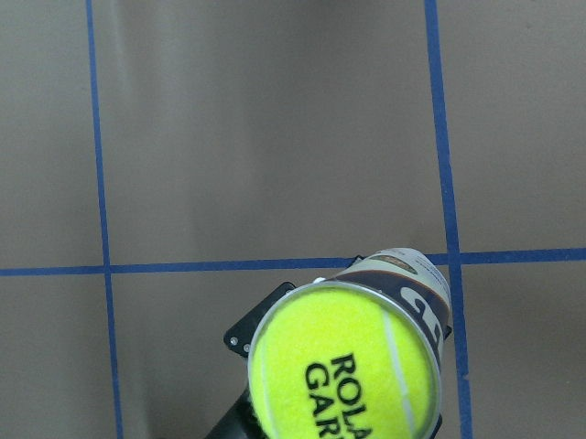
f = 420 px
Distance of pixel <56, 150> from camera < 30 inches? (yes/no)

Yes.

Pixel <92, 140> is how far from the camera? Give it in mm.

524 millimeters.

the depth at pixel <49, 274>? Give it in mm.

560 millimeters.

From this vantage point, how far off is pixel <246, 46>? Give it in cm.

44.0 centimeters.

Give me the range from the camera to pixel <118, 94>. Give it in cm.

50.7 centimeters.

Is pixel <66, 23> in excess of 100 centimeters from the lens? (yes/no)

No.

